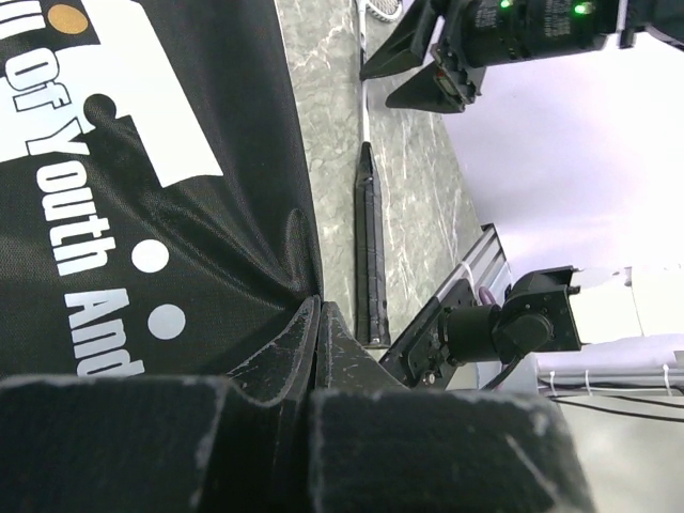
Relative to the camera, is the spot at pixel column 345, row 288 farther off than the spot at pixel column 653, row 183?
no
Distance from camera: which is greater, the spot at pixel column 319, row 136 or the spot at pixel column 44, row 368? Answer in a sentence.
The spot at pixel column 319, row 136 is more distant.
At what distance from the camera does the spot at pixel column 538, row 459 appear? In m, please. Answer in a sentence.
The camera is 0.030 meters from the spot at pixel column 538, row 459.
